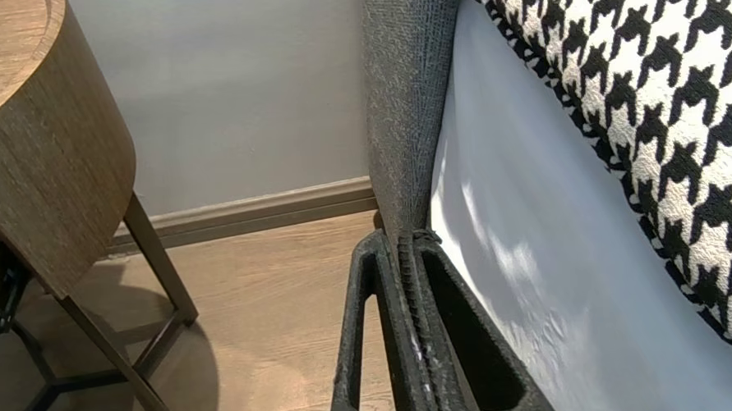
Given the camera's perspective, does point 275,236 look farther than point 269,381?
Yes

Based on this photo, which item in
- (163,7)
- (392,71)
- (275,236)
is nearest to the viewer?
(392,71)

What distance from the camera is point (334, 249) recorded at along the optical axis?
0.926 meters

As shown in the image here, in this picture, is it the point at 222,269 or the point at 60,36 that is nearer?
the point at 60,36

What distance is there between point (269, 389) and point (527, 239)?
1.818 ft

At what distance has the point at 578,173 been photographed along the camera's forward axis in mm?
269

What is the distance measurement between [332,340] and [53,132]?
563 millimetres

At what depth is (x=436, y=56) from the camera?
0.390m

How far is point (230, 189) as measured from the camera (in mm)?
841

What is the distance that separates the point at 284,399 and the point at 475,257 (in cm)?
45.8

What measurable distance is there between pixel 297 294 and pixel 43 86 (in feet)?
1.962

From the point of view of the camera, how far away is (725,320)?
0.549 ft

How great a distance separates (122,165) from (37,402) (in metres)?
0.507

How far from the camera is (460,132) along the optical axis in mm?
394

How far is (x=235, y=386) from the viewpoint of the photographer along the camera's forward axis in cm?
76.5

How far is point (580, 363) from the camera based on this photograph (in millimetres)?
304

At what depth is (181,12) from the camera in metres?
0.623

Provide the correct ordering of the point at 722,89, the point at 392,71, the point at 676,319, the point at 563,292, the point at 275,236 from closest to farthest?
the point at 722,89 → the point at 676,319 → the point at 563,292 → the point at 392,71 → the point at 275,236

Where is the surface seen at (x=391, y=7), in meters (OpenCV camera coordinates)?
(0.019, -0.153, 0.422)

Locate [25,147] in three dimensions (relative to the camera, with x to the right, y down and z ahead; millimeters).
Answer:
(-215, -37, 316)

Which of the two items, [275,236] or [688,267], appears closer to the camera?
[688,267]

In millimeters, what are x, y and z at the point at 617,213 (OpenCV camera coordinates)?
(116, 4, 252)

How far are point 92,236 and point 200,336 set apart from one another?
47.1cm
